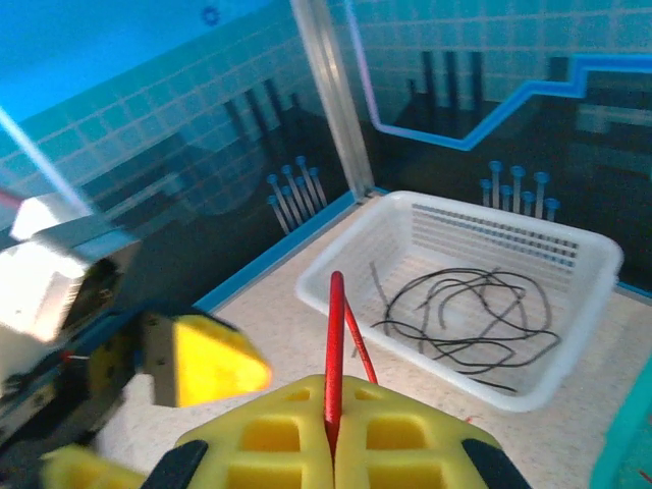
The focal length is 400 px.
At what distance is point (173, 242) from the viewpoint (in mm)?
722

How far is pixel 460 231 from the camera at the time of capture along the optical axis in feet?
2.022

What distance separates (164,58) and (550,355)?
680 mm

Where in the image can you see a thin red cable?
(334, 336)

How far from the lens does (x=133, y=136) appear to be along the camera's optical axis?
2.027 ft

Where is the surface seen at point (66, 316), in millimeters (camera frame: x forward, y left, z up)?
(153, 101, -26)

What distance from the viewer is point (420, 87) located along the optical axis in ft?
2.104

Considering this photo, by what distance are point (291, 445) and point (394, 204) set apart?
615mm

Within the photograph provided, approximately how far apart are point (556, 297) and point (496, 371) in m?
0.141

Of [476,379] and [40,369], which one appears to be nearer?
[40,369]

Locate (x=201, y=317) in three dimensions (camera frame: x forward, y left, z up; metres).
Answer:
(0.243, 0.077, -0.042)

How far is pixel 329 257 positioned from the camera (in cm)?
60.4

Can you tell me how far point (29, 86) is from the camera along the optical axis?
0.521 metres

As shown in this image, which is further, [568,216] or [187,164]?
[187,164]

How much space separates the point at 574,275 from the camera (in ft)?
1.692

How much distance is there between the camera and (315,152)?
834mm

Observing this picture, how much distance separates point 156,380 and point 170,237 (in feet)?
1.700

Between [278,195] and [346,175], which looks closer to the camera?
[278,195]

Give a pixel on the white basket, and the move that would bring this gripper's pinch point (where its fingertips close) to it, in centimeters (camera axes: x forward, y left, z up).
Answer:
[571, 255], offset (41.6, -31.2, 2.6)
